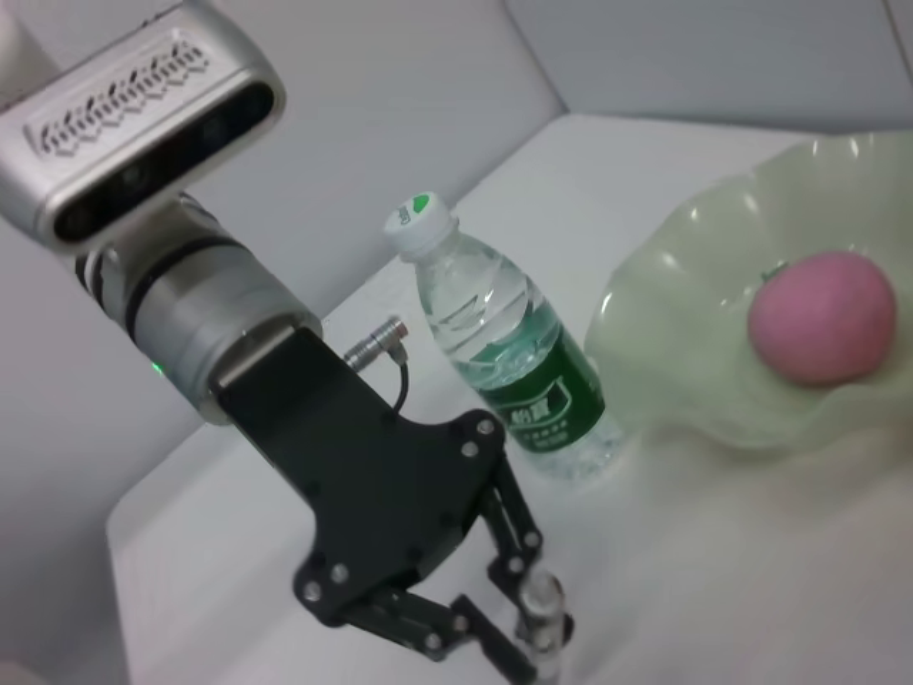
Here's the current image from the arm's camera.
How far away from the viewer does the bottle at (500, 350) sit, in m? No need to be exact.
0.43 m from the camera.
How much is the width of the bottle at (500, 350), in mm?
Approximately 57 mm.
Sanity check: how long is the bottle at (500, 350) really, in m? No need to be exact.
It measures roughly 0.18 m.
